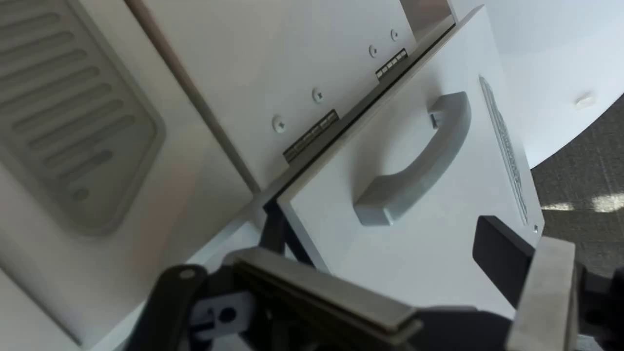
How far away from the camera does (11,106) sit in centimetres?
10.1

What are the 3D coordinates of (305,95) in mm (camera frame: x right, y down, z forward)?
(-4, -41, 179)

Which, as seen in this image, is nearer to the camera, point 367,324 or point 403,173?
point 367,324

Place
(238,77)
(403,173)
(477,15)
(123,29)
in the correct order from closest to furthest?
(123,29) → (238,77) → (403,173) → (477,15)

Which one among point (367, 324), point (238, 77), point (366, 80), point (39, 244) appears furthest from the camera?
point (366, 80)

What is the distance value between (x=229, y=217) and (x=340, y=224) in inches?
2.07

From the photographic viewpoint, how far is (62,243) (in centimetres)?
10.6

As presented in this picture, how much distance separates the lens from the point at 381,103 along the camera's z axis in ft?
0.666

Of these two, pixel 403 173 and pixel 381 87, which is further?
pixel 381 87

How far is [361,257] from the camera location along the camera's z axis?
176 millimetres

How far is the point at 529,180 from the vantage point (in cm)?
37.8

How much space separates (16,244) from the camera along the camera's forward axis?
0.324 feet

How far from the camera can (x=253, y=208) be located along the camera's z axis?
150mm

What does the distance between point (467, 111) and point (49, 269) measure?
21.5cm

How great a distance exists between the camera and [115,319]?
113mm

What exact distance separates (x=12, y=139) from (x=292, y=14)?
0.427 ft

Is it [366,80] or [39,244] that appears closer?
[39,244]

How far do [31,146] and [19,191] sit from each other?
0.043 feet

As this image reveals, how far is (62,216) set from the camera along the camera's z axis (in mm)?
106

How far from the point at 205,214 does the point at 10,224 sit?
5.7 centimetres

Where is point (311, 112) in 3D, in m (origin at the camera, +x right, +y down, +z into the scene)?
(-0.001, -0.033, 0.181)

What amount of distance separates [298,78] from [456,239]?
0.156m

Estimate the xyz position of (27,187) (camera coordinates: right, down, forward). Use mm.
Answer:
(-81, 3, 102)
